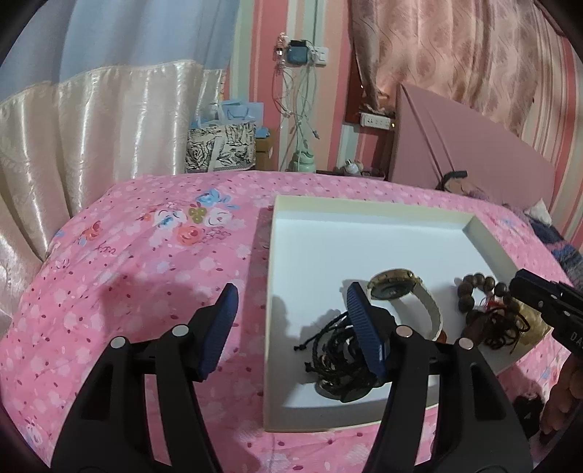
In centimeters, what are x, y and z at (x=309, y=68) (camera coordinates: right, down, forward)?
(7.9, -71.0, 79.3)

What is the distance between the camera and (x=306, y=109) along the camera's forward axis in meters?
0.912

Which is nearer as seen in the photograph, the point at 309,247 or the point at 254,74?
the point at 309,247

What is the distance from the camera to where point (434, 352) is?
64 millimetres

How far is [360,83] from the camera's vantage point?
2.687 feet

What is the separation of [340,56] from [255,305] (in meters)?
1.037

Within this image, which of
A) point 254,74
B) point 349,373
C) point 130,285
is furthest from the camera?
point 254,74

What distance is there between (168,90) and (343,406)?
583 millimetres

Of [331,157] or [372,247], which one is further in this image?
[331,157]

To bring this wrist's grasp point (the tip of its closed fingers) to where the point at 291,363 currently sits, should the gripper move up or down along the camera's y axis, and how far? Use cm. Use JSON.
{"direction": "down", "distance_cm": 6.1}

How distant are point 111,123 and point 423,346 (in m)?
0.507

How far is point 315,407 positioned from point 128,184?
446 millimetres

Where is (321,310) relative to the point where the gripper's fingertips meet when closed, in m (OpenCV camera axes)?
(0.027, 0.032, 0.053)

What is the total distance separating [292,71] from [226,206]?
0.846 m

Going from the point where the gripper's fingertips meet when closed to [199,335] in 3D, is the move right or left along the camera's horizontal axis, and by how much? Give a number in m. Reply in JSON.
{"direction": "left", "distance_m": 0.033}

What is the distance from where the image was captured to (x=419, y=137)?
2.793 ft

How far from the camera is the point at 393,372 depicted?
6.0 centimetres

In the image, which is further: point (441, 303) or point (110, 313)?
point (441, 303)

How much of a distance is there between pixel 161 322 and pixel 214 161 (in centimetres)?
52.1

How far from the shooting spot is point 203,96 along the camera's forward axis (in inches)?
32.29

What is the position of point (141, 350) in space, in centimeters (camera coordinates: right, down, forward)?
(-5.7, 4.6, 6.3)

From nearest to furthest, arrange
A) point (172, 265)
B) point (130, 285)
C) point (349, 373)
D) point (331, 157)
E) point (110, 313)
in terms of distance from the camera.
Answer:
point (349, 373) < point (110, 313) < point (130, 285) < point (172, 265) < point (331, 157)

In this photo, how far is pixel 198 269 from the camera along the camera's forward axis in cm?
20.3

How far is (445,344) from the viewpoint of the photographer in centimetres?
6.7

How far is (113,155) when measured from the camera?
329 mm

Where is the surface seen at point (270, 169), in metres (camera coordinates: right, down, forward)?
(-0.085, -0.256, 0.906)

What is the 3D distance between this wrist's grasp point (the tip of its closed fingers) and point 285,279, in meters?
0.079
